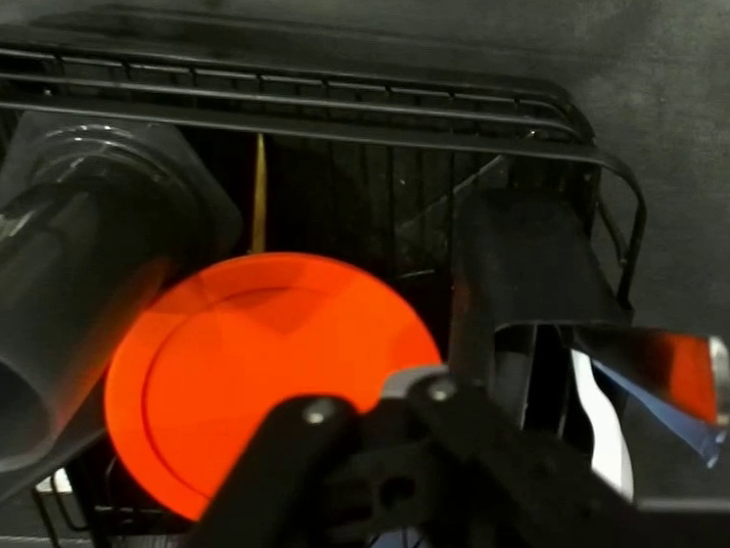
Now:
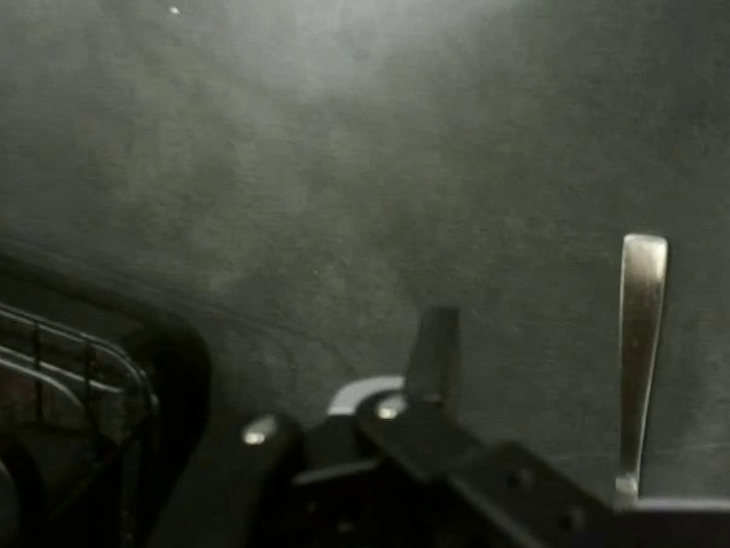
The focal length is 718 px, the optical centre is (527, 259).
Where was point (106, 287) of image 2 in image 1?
[447, 60]
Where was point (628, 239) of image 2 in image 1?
out of view
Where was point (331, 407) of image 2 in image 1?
[707, 131]
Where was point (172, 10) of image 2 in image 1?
out of view
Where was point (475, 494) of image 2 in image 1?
on the gripper
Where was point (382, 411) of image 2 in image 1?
on the gripper
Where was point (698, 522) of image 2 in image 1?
on the gripper
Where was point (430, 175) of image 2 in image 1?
out of view
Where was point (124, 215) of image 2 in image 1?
out of view
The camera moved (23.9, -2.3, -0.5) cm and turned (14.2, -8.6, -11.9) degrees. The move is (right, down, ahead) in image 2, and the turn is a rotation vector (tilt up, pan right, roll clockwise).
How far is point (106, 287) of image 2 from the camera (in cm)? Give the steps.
Same point in image 1: (447, 60)
Lens distortion: small
Without the rotation = (447, 60) rotated by (-14.2, 8.6, 11.9) degrees = (579, 241)
Disparity in x = 579 - 106 = 473 px
Pixels from centre = 579 - 527 = 52 px
Depth = (focal length * move right - pixels from centre * move ahead) / disparity = (718 * 23.9 - 52 * (-0.5)) / 473 = (17160.2 - (-26)) / 473 = 17186.2 / 473 = 36.3 cm
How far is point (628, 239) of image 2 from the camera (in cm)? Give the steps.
Same point in image 1: out of view, so can't triangulate
Depth: about 28.6 cm
